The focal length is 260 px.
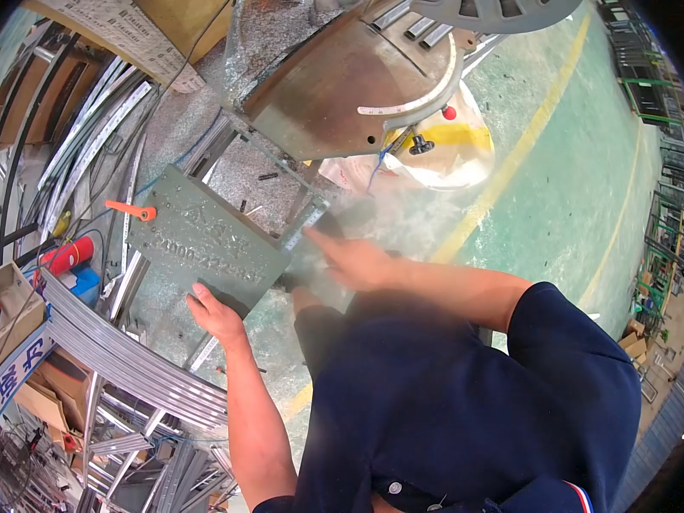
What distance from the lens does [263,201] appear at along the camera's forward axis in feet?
3.73

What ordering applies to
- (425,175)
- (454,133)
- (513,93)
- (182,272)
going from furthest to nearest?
(513,93) → (454,133) → (425,175) → (182,272)

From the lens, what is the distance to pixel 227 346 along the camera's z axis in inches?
15.67

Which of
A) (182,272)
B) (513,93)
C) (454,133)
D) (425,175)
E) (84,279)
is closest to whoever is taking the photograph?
(182,272)

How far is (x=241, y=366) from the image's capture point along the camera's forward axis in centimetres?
38.3

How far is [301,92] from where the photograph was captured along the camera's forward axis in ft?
1.32

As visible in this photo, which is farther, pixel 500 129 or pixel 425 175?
pixel 500 129

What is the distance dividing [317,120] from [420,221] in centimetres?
100.0

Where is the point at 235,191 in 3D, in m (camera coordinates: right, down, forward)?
(-0.475, -0.298, 1.100)

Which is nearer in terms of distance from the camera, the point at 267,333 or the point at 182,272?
the point at 182,272

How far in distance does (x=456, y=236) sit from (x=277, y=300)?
102.0 cm

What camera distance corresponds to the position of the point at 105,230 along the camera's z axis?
0.95 metres

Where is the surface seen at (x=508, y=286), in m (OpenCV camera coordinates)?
(0.250, 0.042, 0.334)

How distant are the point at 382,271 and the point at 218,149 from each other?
371 mm

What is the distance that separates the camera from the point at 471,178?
723 mm

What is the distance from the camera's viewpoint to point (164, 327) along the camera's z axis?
1.18 meters

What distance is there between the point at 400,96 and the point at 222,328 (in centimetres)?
54.0

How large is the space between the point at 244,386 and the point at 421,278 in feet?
1.11

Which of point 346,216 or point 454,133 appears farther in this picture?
point 346,216

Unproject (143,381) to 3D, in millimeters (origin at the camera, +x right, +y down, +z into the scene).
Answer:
(-488, 306, 458)

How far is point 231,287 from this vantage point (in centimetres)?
42.4

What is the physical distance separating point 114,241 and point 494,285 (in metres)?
1.55

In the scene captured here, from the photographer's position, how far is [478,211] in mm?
1373
